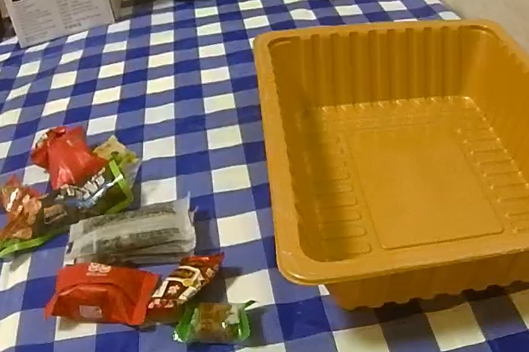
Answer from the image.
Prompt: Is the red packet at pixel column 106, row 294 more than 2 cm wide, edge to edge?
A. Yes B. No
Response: A. Yes

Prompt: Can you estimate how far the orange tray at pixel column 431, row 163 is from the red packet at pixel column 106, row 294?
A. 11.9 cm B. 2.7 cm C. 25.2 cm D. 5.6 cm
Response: C. 25.2 cm

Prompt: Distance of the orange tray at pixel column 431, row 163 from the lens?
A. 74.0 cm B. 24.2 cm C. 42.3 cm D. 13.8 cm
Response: C. 42.3 cm

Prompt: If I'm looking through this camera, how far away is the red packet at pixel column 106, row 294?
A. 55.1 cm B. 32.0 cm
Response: B. 32.0 cm

